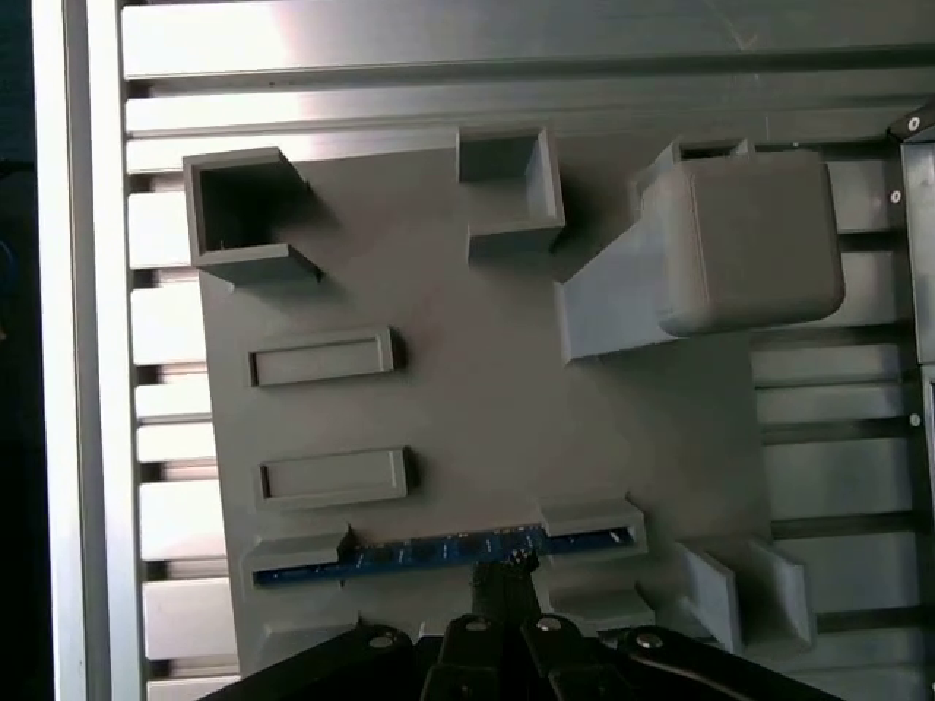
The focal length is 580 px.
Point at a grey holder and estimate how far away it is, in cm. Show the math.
Position in the image: (238, 190)
Endpoints: (244, 151), (258, 282)
Apparent size = sqrt((258 - 244)**2 + (282 - 151)**2) = 132 px
Actual size ~ 4.7 cm
Depth = focal length * actual size / apparent size = 580 * 4.7 / 132 = 20.7 cm
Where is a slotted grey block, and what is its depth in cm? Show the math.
Position in the image: (368, 475)
Endpoints: (255, 488), (405, 472)
Apparent size = sqrt((405 - 255)**2 + (488 - 472)**2) = 151 px
Actual size ~ 5.6 cm
Depth = focal length * actual size / apparent size = 580 * 5.6 / 151 = 21.5 cm
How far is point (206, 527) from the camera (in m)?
0.233
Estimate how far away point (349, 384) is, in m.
0.229
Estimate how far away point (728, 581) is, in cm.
19.2
